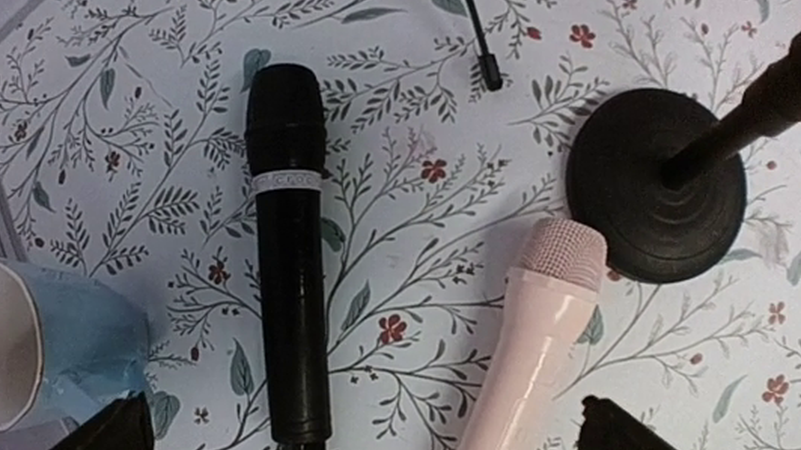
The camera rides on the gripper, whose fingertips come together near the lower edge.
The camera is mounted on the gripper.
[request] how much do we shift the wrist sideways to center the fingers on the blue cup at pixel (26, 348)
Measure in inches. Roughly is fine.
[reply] Left 7 in
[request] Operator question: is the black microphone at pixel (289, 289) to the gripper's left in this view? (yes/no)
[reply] Yes
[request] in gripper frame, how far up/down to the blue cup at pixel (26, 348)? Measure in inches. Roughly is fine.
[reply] Down 4 in
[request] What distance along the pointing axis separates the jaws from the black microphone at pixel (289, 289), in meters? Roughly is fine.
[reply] 0.14 m
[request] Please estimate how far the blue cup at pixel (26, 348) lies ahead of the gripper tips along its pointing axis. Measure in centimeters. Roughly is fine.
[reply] 11 cm
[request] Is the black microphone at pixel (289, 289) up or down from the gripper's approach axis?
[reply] Down
